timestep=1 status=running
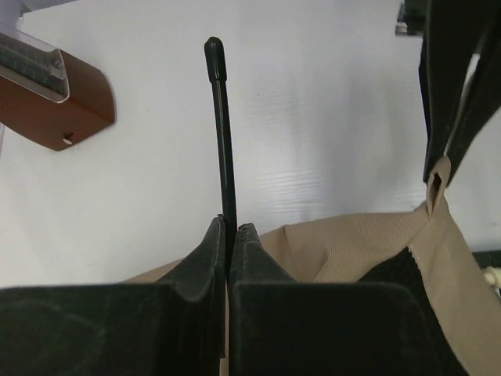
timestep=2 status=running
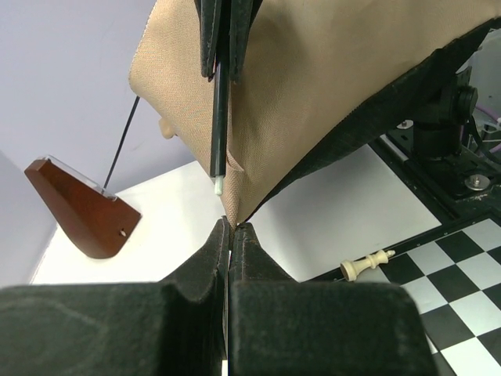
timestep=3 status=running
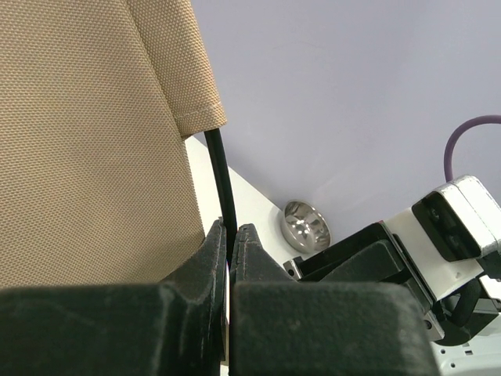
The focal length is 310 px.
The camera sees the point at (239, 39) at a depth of 612mm.
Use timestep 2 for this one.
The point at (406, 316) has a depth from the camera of 32mm.
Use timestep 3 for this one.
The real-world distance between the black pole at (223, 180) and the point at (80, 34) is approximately 72mm.
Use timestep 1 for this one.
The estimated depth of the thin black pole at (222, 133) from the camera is 119mm.
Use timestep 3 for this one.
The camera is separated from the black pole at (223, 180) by 121mm.
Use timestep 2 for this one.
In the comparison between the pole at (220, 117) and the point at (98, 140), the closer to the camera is the pole at (220, 117).
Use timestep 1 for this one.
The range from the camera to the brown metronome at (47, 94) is 336mm.
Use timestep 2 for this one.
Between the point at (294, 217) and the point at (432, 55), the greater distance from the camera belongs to the point at (294, 217).
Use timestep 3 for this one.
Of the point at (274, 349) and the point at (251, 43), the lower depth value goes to the point at (274, 349).
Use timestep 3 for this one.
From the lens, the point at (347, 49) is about 556mm away.
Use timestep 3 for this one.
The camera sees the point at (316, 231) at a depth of 722mm.
